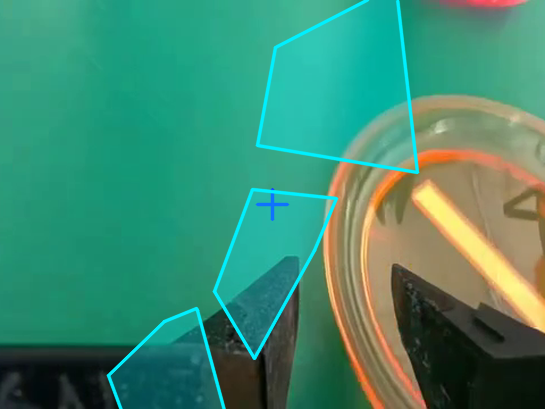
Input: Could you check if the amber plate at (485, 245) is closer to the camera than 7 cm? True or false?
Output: false
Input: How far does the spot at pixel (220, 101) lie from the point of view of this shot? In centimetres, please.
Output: 15.1 cm
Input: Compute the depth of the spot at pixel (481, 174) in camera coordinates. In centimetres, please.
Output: 16.2 cm
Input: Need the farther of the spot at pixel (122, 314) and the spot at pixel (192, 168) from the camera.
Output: the spot at pixel (192, 168)
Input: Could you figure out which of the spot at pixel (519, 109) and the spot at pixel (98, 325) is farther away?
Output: the spot at pixel (519, 109)
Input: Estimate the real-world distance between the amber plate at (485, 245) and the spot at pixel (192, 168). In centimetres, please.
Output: 12.1 cm
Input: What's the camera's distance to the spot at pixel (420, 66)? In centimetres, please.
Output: 18.7 cm
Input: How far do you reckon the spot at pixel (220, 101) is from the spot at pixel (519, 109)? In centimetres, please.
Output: 15.7 cm
